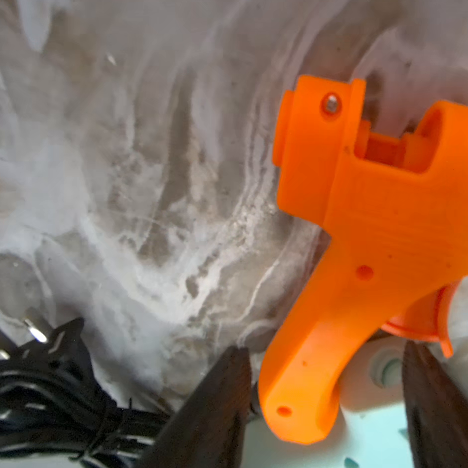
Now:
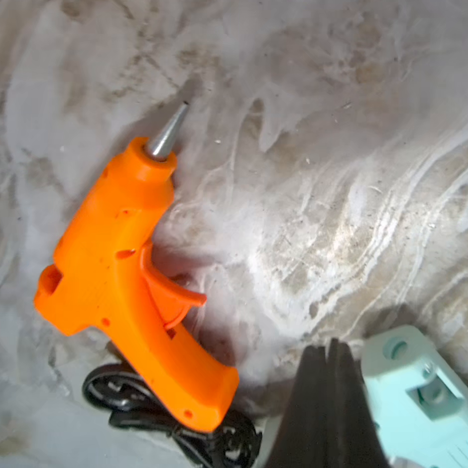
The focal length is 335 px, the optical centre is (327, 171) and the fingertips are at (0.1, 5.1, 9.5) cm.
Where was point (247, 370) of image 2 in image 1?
[134, 365]
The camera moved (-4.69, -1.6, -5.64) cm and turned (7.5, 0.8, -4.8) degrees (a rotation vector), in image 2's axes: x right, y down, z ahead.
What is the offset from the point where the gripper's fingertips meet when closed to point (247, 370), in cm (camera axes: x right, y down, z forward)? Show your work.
Same point in image 1: (134, 365)
Lens distortion: small
Without the rotation = (134, 365) rotated by (-7.5, -0.8, 4.8) degrees = (91, 411)
Parallax in x = 91 - 247 = -156 px
Pixels from centre = 91 - 327 = -236 px
Depth = (focal length × move right - pixels from centre × move ahead) / parallax = (335 × (-4.69) - (-236) × (-5.64)) / (-156) = (-1571.15 - 1331.04) / (-156) = -2902.19 / (-156) = 18.6 cm
Right of the camera ≈ -4.5 cm
Down from the camera ≈ 10.3 cm
Offset = (right, down, depth) - fingertips = (-4.5, 10.3, 18.6) - (0.1, 5.1, 9.5) = (-4.6, 5.2, 9.1) cm
Between the fingers? no
